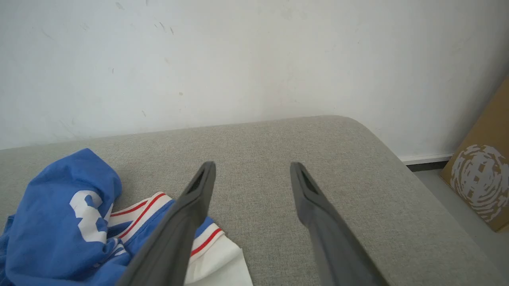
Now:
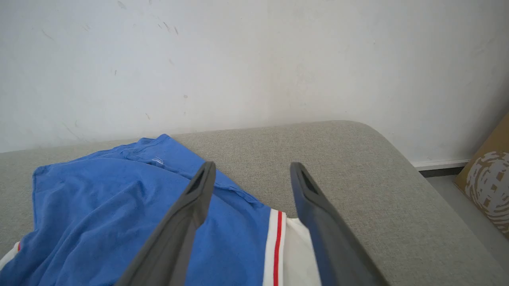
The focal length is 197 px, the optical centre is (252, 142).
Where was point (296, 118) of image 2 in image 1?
[287, 114]
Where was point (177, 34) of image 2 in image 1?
[172, 34]
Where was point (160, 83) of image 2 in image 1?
[156, 80]
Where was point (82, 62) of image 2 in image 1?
[80, 60]
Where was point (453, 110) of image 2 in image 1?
[436, 106]
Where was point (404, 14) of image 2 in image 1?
[385, 15]
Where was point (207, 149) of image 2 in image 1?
[202, 141]
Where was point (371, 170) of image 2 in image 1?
[354, 157]
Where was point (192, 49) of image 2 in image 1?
[187, 48]
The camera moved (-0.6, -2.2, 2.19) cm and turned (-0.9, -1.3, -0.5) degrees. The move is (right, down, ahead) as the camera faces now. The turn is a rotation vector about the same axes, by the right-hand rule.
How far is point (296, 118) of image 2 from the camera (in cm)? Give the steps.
Match in image 1: (287, 114)
Lens distortion: small
Without the rotation = (287, 114) rotated by (0.9, 1.3, 0.5) degrees = (292, 111)
Disparity in y = 111 - 118 = -7 px, too small to triangulate
Depth by eye ~ 56.4 cm
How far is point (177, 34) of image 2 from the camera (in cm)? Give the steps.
Match in image 1: (172, 34)
Lens distortion: small
Without the rotation = (172, 34) rotated by (0.9, 1.3, 0.5) degrees = (177, 30)
Disparity in y = 30 - 34 = -4 px, too small to triangulate
Depth by eye ~ 42.9 cm
